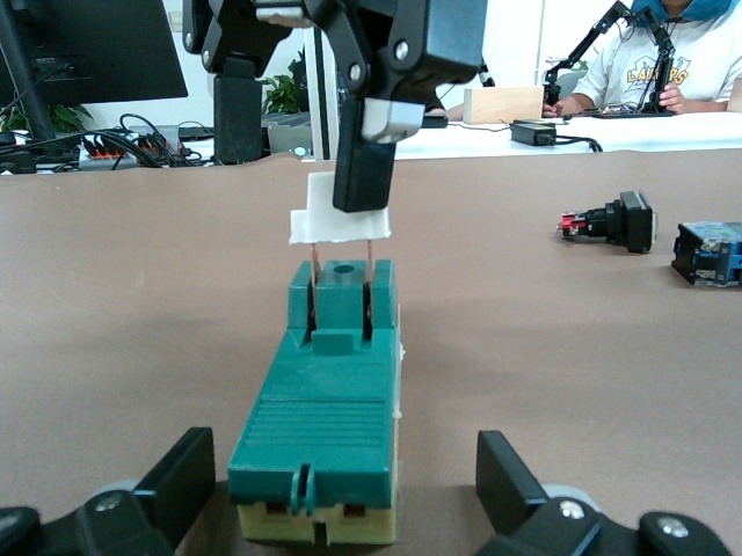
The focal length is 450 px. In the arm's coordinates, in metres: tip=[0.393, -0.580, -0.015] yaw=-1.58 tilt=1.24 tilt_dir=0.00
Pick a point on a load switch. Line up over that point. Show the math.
Load switch: pixel (331, 430)
Going straight down, the gripper lands at: (346, 452)
Offset right in the picture ≈ -0.001 m
Offset up in the picture ≈ -0.027 m, after correcting for the viewing angle (in raw pixels, the point is above the landing spot)
Picture right, in the arm's axes = (cos(yaw), sin(yaw)) = (cos(-1.58), sin(-1.58)) = (-0.009, -1.000)
Picture up, in the arm's axes = (-sin(yaw), cos(yaw)) = (1.000, -0.009)
Move = offset right · picture right + offset up · picture up = -0.001 · (-0.009, -1.000) + (-0.027) · (1.000, -0.009) = (-0.027, 0.001) m
New position = tip + move = (0.393, -0.580) + (-0.027, 0.001) = (0.366, -0.579) m
Distance to move = √((-0.027)² + 0.001²) = 0.027 m
Lined up before moving (within 0.02 m)? 0.027 ≥ 0.02, so no
